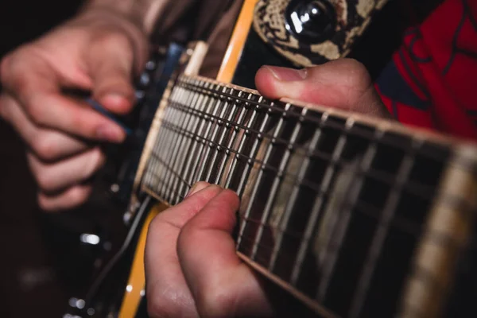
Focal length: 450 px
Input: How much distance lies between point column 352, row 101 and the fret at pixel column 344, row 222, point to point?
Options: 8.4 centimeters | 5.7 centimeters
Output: 5.7 centimeters
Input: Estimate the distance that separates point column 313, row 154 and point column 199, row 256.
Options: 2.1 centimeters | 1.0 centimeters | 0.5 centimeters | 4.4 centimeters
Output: 4.4 centimeters
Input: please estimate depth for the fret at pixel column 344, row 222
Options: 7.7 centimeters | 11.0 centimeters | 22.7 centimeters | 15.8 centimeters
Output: 11.0 centimeters
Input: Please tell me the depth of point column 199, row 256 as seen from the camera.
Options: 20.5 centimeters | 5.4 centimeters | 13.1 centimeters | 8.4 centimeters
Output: 13.1 centimeters
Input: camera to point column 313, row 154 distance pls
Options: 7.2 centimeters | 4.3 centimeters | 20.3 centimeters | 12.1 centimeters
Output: 12.1 centimeters
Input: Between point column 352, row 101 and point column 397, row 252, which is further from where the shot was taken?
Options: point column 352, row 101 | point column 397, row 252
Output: point column 352, row 101
